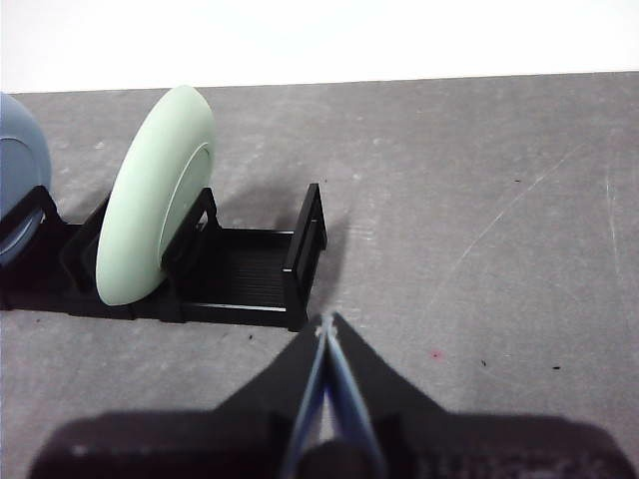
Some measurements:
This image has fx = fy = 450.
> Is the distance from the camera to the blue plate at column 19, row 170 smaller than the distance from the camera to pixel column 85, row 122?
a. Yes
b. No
a
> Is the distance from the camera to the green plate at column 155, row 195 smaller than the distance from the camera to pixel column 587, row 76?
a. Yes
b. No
a
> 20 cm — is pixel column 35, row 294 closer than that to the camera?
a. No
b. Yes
a
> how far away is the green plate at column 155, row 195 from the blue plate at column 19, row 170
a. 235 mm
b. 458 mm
a
